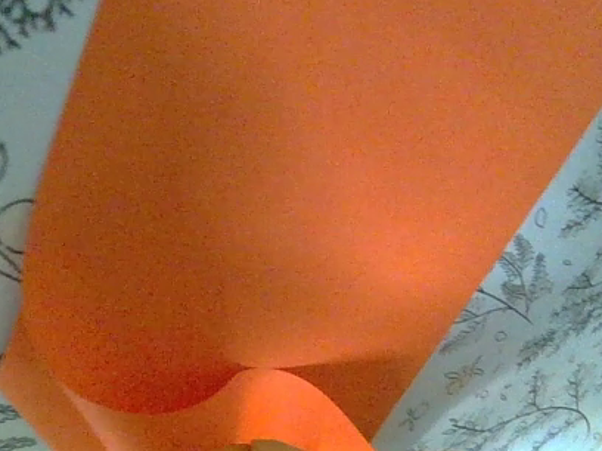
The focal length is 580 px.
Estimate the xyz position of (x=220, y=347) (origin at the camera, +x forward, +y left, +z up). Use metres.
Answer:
(0.096, 0.014, -0.021)

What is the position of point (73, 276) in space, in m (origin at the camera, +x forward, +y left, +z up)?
(0.073, 0.030, -0.007)

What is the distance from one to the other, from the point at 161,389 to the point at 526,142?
0.09 m

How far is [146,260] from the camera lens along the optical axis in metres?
0.08

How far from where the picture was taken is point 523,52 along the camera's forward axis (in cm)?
11.0

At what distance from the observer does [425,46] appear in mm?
94

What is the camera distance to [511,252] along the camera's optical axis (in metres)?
0.14

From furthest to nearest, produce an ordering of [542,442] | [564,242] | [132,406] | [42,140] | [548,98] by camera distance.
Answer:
1. [542,442]
2. [564,242]
3. [548,98]
4. [132,406]
5. [42,140]

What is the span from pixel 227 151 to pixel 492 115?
0.06 m

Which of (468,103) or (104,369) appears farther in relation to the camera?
(468,103)

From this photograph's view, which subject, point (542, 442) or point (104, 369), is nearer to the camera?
point (104, 369)

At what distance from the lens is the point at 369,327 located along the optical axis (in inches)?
4.72

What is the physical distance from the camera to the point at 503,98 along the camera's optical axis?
112 mm

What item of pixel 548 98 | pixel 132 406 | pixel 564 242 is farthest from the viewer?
pixel 564 242

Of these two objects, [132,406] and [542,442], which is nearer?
[132,406]

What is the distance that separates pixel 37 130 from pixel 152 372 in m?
0.04

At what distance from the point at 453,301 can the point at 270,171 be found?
0.07 m

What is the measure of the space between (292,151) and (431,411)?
0.337 feet

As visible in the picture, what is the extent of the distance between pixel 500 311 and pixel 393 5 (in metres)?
0.10

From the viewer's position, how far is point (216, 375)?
9.8 centimetres

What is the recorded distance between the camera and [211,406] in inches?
3.90

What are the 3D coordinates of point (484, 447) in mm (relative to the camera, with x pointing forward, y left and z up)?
(198, -62, -76)

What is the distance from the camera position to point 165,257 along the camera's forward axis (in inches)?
3.18
